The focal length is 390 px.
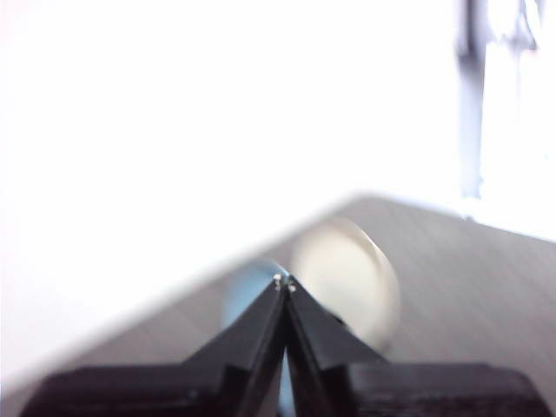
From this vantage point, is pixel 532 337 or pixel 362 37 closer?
pixel 532 337

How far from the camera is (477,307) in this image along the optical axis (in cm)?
73.8

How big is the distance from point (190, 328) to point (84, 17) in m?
0.61

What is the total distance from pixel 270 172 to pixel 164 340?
1.490ft

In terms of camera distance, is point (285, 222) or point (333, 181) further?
point (333, 181)

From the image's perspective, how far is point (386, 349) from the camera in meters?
0.68

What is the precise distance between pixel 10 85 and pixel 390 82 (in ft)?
3.21

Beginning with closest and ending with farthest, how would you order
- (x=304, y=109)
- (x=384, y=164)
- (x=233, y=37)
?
(x=233, y=37)
(x=304, y=109)
(x=384, y=164)

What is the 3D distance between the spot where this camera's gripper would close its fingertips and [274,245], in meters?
0.94

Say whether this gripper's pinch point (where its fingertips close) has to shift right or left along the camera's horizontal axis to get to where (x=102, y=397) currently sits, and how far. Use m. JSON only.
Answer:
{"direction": "left", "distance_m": 0.024}

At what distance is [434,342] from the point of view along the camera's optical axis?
67.5cm

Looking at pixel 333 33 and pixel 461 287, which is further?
pixel 333 33

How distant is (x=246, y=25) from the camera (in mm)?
880

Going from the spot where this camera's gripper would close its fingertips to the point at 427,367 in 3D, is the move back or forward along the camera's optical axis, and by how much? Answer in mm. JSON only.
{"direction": "back", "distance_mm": 75}

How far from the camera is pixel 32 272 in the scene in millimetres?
698

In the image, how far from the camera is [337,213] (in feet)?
3.93

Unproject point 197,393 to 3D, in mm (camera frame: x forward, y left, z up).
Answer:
(53, 11, -25)

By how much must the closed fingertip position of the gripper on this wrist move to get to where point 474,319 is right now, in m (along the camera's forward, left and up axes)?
(0.577, -0.341, -0.170)

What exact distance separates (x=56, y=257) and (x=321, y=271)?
481mm

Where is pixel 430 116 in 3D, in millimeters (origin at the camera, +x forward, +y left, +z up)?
(1391, -513, 325)

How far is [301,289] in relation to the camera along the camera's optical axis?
120 mm

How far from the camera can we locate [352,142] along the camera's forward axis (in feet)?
3.82

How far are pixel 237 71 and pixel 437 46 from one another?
2.637 feet

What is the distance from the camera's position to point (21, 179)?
663 millimetres

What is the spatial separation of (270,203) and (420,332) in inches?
18.80

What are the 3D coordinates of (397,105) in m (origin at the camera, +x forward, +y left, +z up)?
(1.260, -0.360, 0.331)

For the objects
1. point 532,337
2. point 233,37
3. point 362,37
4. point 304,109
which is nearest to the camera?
point 532,337
